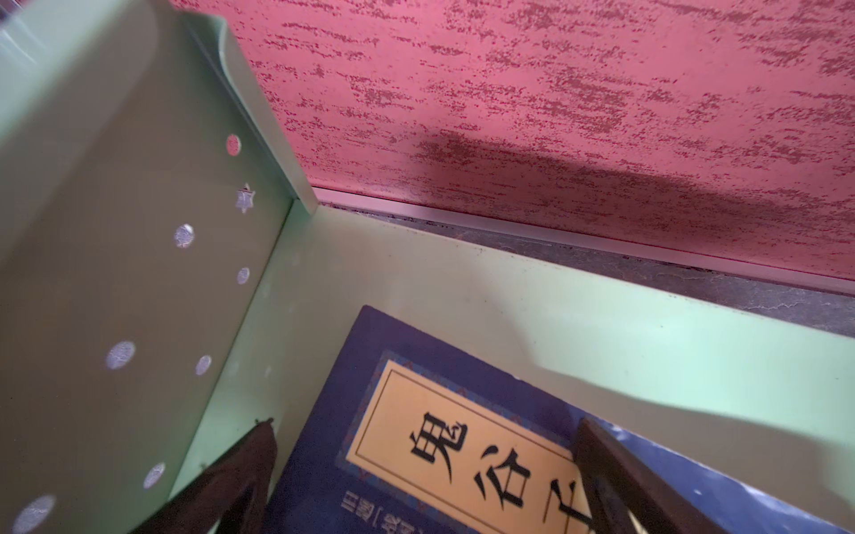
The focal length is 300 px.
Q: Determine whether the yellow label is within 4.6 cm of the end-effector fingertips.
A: yes
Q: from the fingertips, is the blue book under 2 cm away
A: yes
